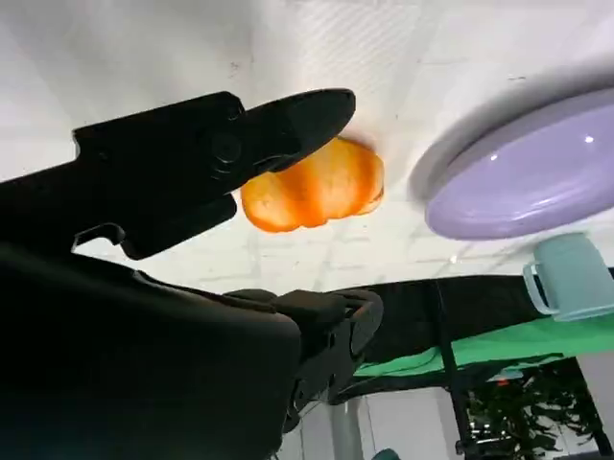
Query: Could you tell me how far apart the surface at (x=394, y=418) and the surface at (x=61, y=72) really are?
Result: 227.5 centimeters
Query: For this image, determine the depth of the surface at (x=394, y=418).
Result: 207.4 centimeters
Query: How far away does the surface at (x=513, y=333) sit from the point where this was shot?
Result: 81.8 centimeters
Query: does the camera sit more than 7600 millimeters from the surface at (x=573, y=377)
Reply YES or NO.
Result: NO
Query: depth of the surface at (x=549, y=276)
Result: 46.3 centimeters
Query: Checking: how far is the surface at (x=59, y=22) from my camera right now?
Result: 15.9 centimeters
